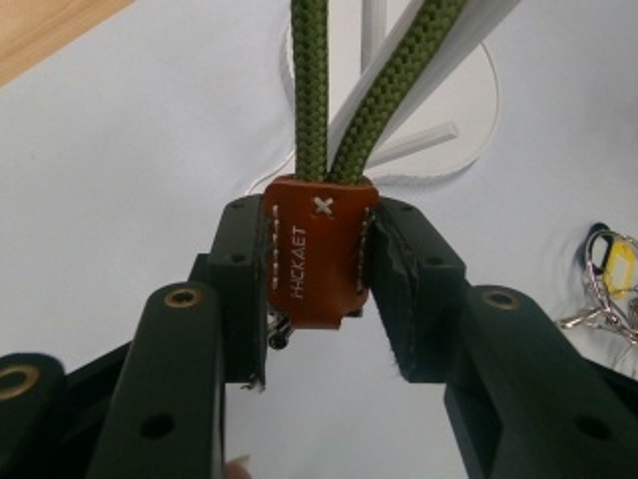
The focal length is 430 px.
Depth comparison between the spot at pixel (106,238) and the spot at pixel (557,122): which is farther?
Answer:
The more distant is the spot at pixel (557,122).
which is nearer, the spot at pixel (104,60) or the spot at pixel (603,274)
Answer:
I'd say the spot at pixel (104,60).
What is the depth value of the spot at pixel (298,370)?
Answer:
Roughly 24.8 centimetres from the viewpoint.
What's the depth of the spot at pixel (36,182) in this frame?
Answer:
Roughly 22.9 centimetres from the viewpoint.
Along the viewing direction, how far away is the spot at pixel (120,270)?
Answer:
That's 23.1 centimetres.
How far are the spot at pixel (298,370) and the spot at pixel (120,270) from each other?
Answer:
Best guess: 11.4 centimetres.
